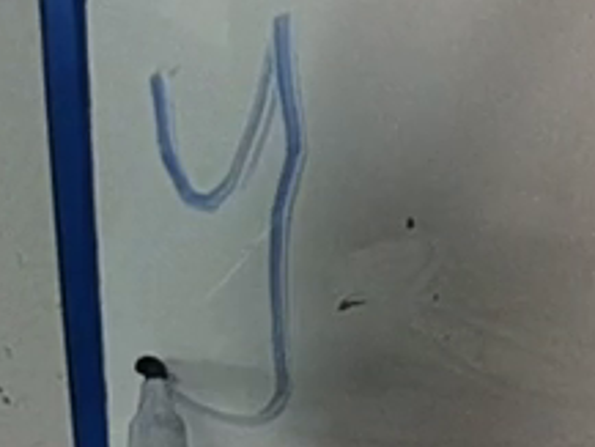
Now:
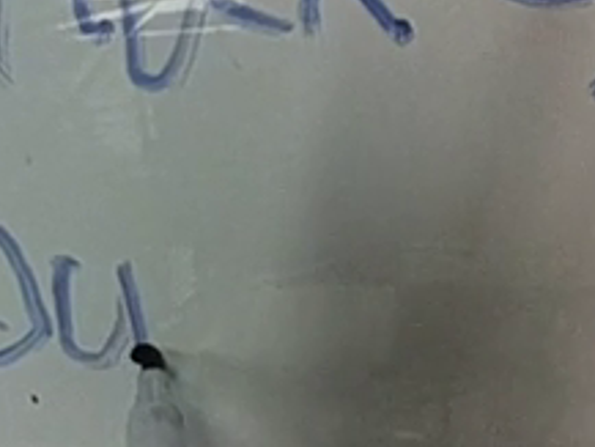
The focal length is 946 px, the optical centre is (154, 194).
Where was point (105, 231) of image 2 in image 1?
[558, 23]
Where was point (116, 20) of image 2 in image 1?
out of view
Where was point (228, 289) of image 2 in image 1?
out of view
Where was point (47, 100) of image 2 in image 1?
out of view
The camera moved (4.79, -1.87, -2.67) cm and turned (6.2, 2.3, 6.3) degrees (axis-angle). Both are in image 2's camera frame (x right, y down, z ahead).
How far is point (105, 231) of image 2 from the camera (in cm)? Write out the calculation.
In image 1: (558, 23)
Lens distortion: too large to triangulate
Depth ~ 13.2 cm
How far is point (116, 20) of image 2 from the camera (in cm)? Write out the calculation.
In image 1: out of view, so can't triangulate
Depth ~ 12.1 cm
